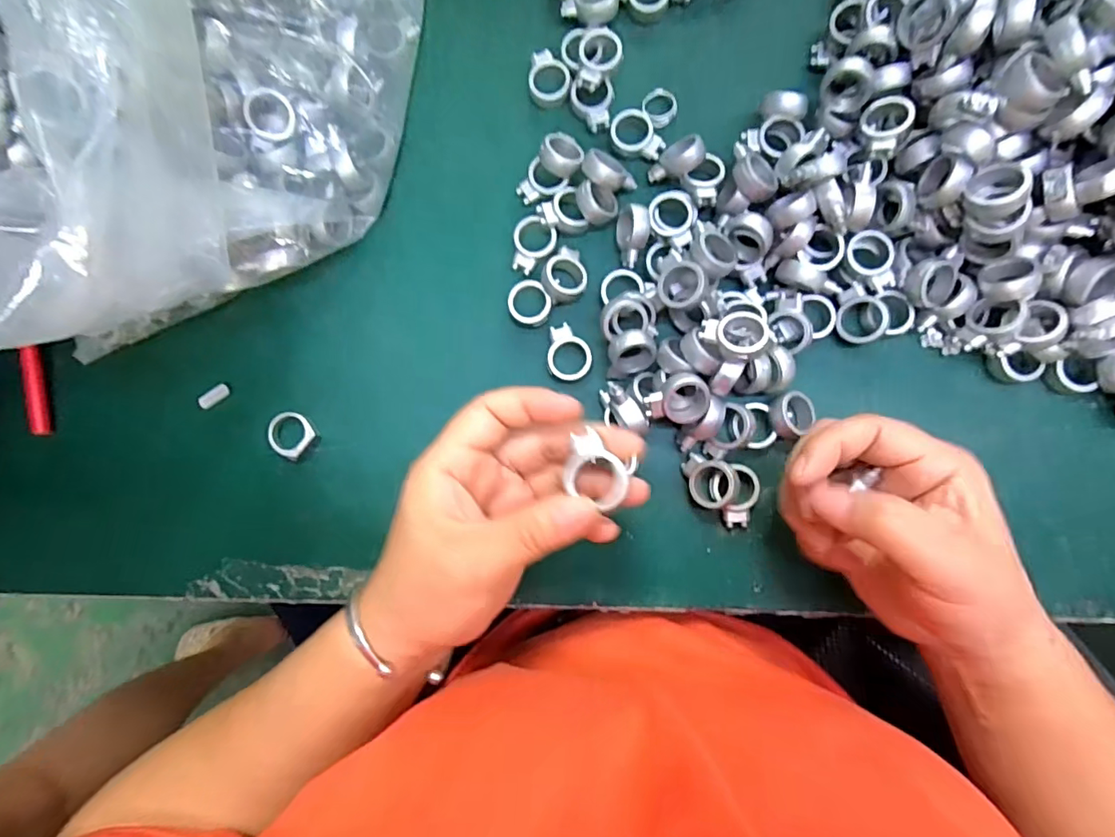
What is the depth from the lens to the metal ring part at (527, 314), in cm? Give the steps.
Edge pixels: (529, 279), (529, 327)
Physical span parallel to the image plane ≈ 2.8 cm
Apparent span = 327 - 279 = 48 px
Focal length ≈ 520 px
Distance from the camera = focal length · physical span / apparent span = 520 · 2.8 / 48 = 30.3 cm
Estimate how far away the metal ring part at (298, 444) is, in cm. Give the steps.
Edge pixels: (271, 418), (307, 450)
Physical span parallel to the image plane ≈ 2.9 cm
Apparent span = √((307 - 271)² + (450 - 418)²) = 48 px
Distance from the camera = focal length · physical span / apparent span = 520 · 2.9 / 48 = 31.4 cm
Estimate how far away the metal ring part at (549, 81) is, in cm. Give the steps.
Edge pixels: (546, 49), (546, 107)
Physical span parallel to the image plane ≈ 3.6 cm
Apparent span = 107 - 49 = 58 px
Distance from the camera = focal length · physical span / apparent span = 520 · 3.6 / 58 = 32.3 cm
